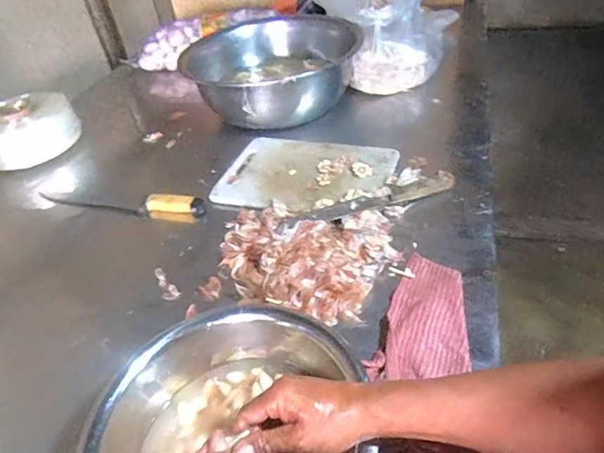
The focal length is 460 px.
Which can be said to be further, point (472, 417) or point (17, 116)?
point (17, 116)

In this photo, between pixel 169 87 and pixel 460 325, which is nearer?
pixel 460 325

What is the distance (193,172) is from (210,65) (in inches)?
10.31

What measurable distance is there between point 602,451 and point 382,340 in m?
0.297

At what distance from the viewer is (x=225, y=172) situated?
97.8 cm

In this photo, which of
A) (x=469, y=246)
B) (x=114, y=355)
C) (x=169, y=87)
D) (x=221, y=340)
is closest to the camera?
(x=221, y=340)

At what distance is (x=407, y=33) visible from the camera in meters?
1.152

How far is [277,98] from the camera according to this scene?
39.31 inches

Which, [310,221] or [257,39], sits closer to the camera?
[310,221]

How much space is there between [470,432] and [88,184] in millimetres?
901

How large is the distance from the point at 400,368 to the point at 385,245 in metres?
0.230

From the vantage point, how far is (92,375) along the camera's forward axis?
65.3cm

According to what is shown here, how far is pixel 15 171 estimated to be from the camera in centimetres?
114.5

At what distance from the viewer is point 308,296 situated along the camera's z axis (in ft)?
2.211

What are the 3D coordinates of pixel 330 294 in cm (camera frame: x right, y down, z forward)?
(4.2, 9.9, 67.5)

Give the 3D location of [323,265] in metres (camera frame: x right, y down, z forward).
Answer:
(0.032, 0.058, 0.685)

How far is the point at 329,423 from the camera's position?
1.298ft

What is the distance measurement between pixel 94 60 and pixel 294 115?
90.9cm

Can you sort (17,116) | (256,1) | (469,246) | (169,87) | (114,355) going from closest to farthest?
(114,355)
(469,246)
(17,116)
(169,87)
(256,1)

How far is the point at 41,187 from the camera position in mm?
1070

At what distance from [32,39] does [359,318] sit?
1.298 metres

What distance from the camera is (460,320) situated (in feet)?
2.078

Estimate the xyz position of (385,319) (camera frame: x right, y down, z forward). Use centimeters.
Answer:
(11.7, 13.0, 64.3)
